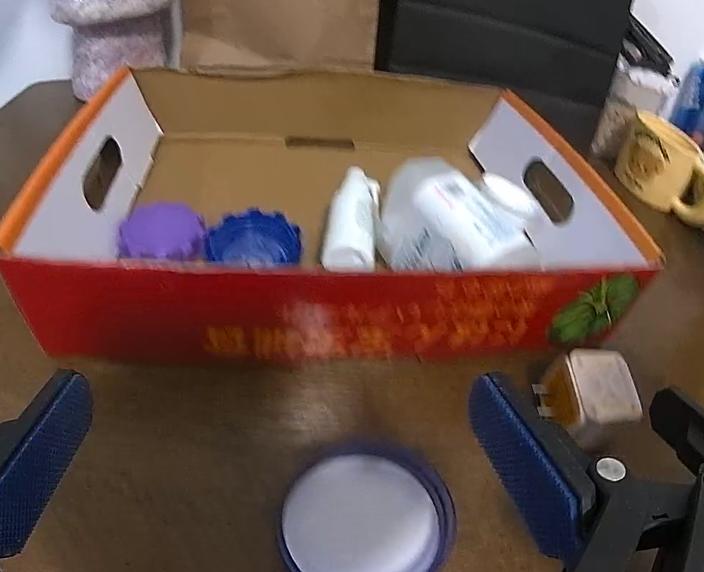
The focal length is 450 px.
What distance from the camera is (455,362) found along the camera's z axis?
0.746 feet

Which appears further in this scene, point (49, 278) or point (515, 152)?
point (515, 152)

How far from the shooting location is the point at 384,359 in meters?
0.223

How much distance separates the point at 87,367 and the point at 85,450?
0.045 meters

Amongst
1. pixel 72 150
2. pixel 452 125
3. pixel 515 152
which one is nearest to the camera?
pixel 72 150

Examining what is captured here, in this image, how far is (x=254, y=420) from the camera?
0.616ft

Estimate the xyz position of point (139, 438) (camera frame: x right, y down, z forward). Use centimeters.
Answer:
(-8.8, 6.8, 16.9)

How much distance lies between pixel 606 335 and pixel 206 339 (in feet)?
0.754

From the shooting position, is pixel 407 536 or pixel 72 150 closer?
pixel 407 536

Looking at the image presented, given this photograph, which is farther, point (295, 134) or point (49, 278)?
point (295, 134)

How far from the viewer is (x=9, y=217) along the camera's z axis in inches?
5.73

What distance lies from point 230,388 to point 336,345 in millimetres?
53

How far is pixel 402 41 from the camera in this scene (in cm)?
36.3

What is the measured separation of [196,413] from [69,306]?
0.237ft

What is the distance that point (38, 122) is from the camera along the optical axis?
1.126 feet

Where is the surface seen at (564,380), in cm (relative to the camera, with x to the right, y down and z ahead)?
(10.4, 4.7, 19.7)

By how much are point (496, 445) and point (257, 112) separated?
317mm

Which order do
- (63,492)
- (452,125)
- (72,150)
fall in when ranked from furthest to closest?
(452,125) > (72,150) > (63,492)

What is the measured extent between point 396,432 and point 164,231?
16.3 cm

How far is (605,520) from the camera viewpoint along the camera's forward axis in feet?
0.197

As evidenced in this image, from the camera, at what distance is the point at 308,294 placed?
168 mm

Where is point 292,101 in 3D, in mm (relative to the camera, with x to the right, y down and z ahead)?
(-45, -148, 335)

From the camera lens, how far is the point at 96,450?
0.159 m
